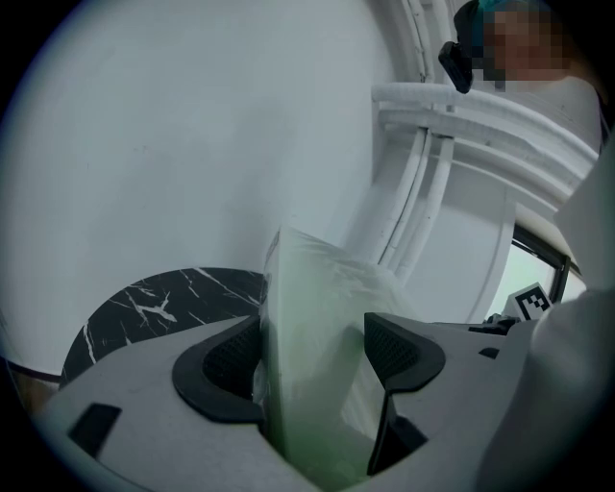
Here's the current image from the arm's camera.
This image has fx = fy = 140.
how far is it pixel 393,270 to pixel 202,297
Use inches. 33.3
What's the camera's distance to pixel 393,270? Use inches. 28.8
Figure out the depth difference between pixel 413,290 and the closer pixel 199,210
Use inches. 18.0
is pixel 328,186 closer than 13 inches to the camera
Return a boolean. false
